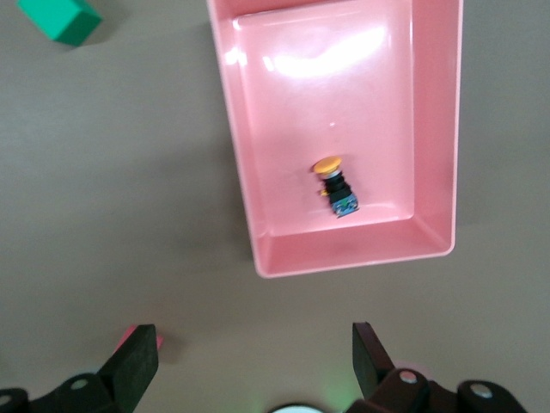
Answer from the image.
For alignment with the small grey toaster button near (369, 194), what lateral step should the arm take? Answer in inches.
No small grey toaster button in view.
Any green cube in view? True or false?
True.
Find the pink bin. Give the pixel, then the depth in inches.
(344, 258), 16.8 in
